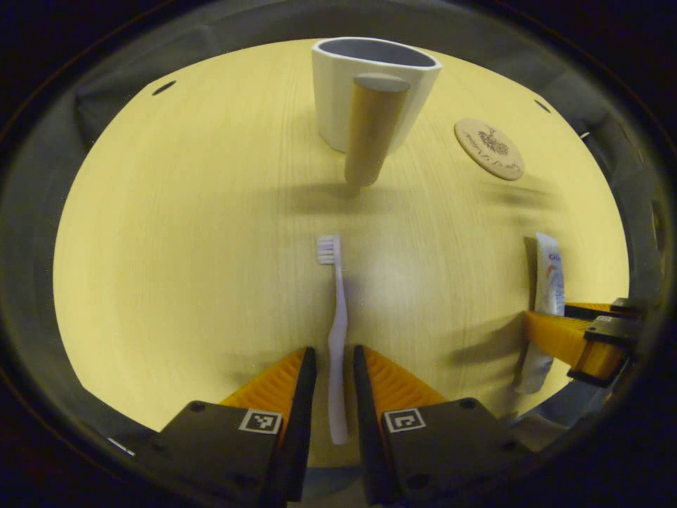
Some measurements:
What's the depth to the counter at column 192, row 247? Roughly is fine. Answer: 15 cm from the camera.
Does the gap between the lens and the toothbrush at column 337, row 331 exceed 20 cm? Answer: no
Give me the range from the camera to pixel column 455, row 358. Roughly is fine. Answer: Depth: 14 cm.
